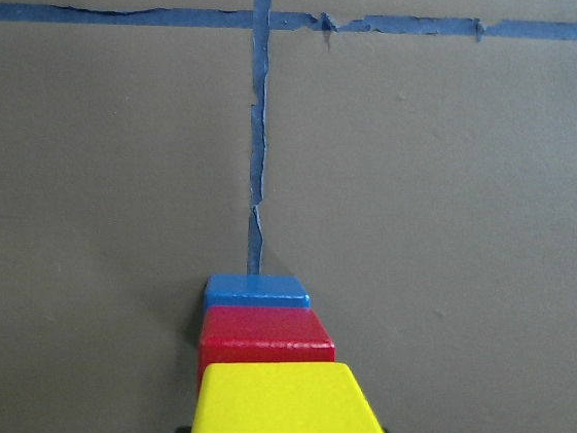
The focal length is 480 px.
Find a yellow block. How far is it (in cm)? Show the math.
Position in the image: (285, 400)
Edge pixels: (199, 400), (365, 400)
Apparent size = 365 - 199 = 166 px
Actual size ≈ 4.9 cm
Distance = focal length * actual size / apparent size = 480 * 4.9 / 166 = 14.2 cm
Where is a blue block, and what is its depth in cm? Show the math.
Position in the image: (249, 290)
Edge pixels: (204, 292), (305, 290)
Apparent size = sqrt((305 - 204)^2 + (292 - 290)^2) = 101 px
Actual size ≈ 5.0 cm
Distance = focal length * actual size / apparent size = 480 * 5.0 / 101 = 23.8 cm
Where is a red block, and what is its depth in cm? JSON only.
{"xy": [238, 333], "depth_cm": 18.8}
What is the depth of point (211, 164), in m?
0.270
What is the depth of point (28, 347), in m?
0.268
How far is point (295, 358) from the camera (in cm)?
18.2
